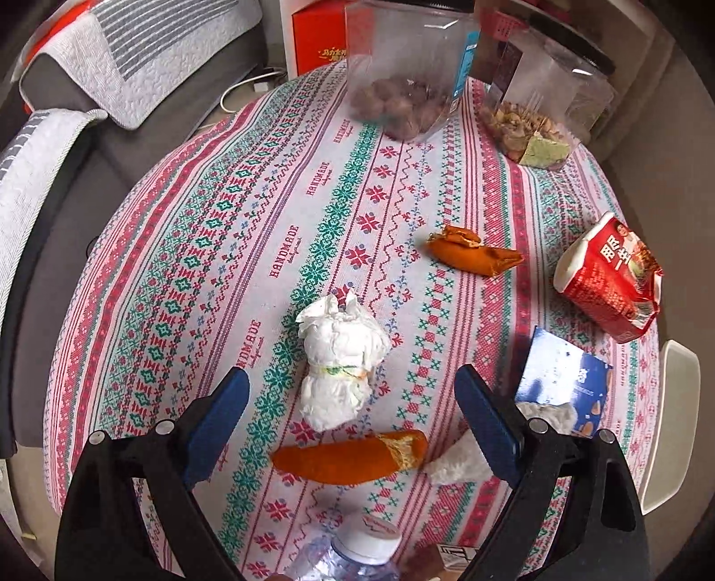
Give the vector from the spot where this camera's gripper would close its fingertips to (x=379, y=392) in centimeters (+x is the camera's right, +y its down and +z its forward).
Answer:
(1.6, 2.2, 2.3)

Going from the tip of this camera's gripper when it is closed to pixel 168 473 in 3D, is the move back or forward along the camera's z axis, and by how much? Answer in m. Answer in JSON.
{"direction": "back", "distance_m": 0.083}

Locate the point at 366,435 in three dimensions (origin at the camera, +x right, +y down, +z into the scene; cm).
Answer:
(0.8, 8.1, 14.5)

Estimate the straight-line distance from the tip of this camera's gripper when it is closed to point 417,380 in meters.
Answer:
0.05

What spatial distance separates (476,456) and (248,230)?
0.21 meters

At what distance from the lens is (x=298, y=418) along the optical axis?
14.7 centimetres

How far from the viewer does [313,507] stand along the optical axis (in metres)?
0.13

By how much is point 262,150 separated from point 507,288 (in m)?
0.25

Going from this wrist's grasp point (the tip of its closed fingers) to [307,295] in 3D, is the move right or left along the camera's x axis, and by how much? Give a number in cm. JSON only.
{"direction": "left", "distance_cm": 2.8}

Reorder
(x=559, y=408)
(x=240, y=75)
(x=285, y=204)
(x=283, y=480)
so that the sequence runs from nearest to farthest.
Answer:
(x=559, y=408), (x=283, y=480), (x=285, y=204), (x=240, y=75)

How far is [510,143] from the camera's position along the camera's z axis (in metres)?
0.22

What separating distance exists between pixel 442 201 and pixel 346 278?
0.10 meters

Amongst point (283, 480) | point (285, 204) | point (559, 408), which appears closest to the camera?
point (559, 408)

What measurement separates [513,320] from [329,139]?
22.0 centimetres

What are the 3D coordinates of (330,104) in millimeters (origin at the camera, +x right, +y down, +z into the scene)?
(-23, -208, 246)

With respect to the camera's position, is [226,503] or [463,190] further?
[463,190]

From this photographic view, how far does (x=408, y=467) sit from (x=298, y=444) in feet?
0.21

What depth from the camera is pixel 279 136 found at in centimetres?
24.1

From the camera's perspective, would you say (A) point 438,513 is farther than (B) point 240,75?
No

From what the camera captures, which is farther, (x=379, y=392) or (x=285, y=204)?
(x=285, y=204)

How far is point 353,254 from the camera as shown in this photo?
183mm

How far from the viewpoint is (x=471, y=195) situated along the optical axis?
208mm

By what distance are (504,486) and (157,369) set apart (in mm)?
250

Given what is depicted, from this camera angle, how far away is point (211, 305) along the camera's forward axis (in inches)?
6.63

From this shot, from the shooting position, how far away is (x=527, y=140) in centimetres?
19.8

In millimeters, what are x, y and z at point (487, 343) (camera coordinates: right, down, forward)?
(90, 31, 165)

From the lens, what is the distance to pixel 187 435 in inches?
2.50
